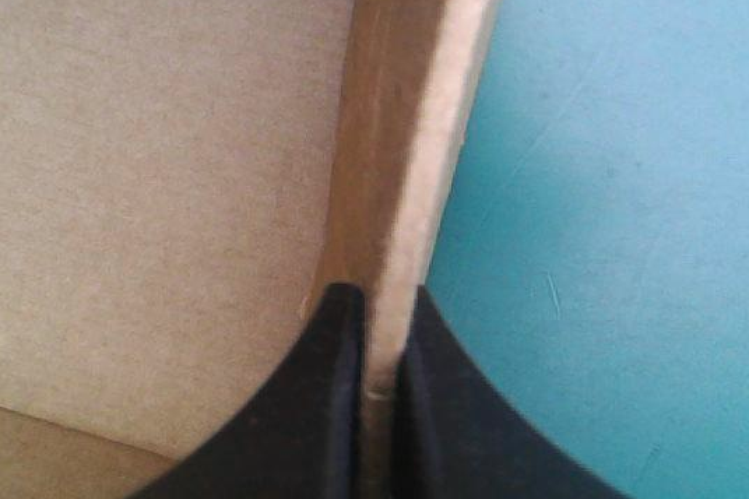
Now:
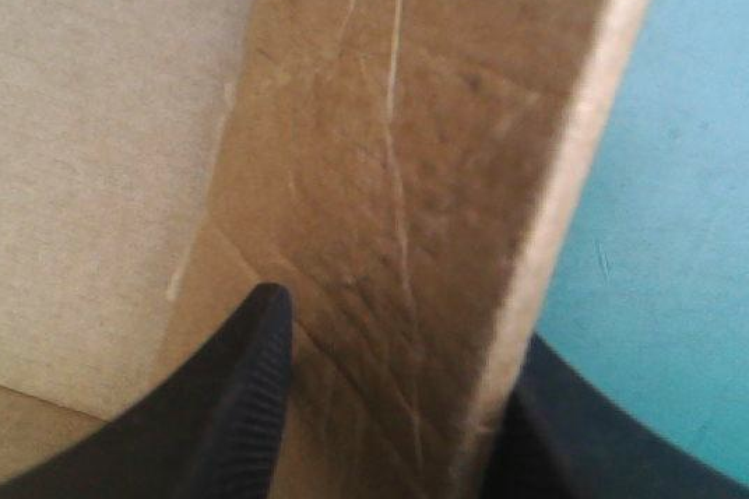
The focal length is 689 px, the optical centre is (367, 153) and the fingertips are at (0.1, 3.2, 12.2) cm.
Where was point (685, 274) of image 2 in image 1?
[628, 303]
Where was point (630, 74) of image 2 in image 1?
[567, 122]
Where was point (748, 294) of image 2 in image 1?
[689, 320]
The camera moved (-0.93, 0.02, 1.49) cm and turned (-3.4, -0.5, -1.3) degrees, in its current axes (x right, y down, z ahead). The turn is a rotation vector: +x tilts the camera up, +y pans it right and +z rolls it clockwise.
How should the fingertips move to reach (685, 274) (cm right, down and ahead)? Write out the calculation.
In image 1: (628, 303)
Lens distortion: small
Without the rotation = (628, 303) rotated by (3.4, 0.5, 1.3) degrees = (629, 267)
Disparity in x = 629 − 685 = -56 px
Pixels from centre = 629 − 367 = 262 px
Depth = (focal length × move right − pixels from centre × move ahead) / disparity = (689 × (-0.93) − 262 × 1.49) / (-56) = (-640.77 − 390.38) / (-56) = -1031.15 / (-56) = 18.4 cm
Right of the camera = (x − centre x) × depth / focal length = (685 − 367) × 18.4 / 689 = 8.5 cm
Down from the camera = (y − centre y) × depth / focal length = (274 − 153) × 18.4 / 689 = 3.2 cm
From the fingertips = (right, down, depth) − fingertips = (8.5, 3.2, 18.4) − (0.1, 3.2, 12.2) = (8.4, 0.0, 6.2) cm
Between the fingers? no
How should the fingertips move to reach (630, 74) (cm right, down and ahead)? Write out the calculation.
In image 1: (567, 122)
Lens distortion: small
Without the rotation = (567, 122) rotated by (3.4, 0.5, 1.3) degrees = (576, 85)
Disparity in x = 576 − 630 = -54 px
Pixels from centre = 576 − 367 = 209 px
Depth = (focal length × move right − pixels from centre × move ahead) / disparity = (689 × (-0.93) − 209 × 1.49) / (-54) = (-640.77 − 311.41) / (-54) = -952.18 / (-54) = 17.6 cm
Right of the camera = (x − centre x) × depth / focal length = (630 − 367) × 17.6 / 689 = 6.7 cm
Down from the camera = (y − centre y) × depth / focal length = (74 − 153) × 17.6 / 689 = -2.0 cm
From the fingertips = (right, down, depth) − fingertips = (6.7, -2.0, 17.6) − (0.1, 3.2, 12.2) = (6.6, -5.2, 5.4) cm
Between the fingers? no
